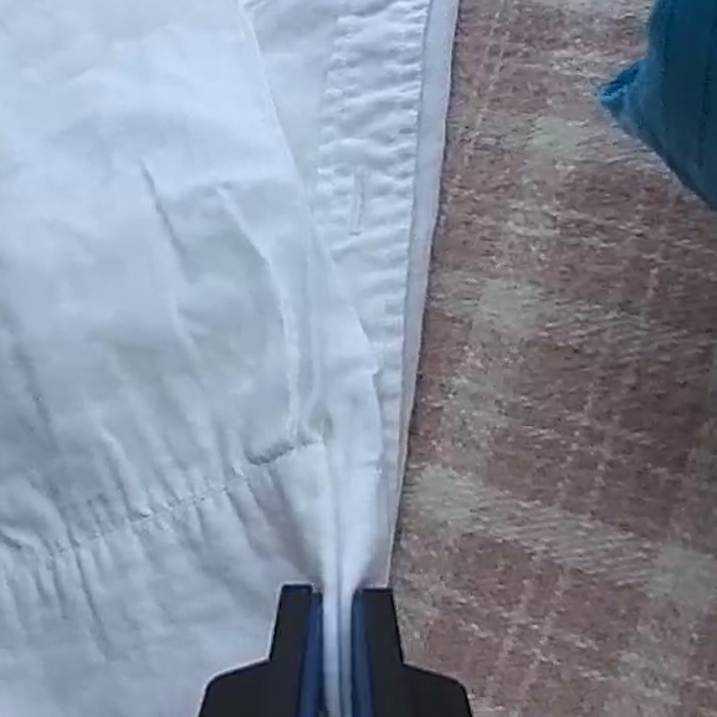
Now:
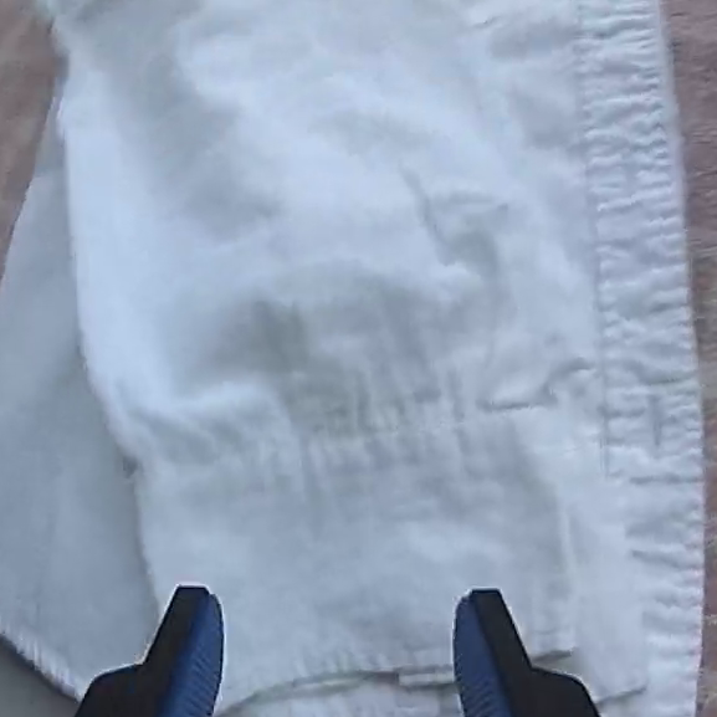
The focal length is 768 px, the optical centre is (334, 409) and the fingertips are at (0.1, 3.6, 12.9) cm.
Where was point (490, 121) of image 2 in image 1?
[246, 122]
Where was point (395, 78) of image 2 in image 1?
[153, 71]
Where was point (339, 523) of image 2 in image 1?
[124, 635]
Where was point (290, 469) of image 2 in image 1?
[68, 575]
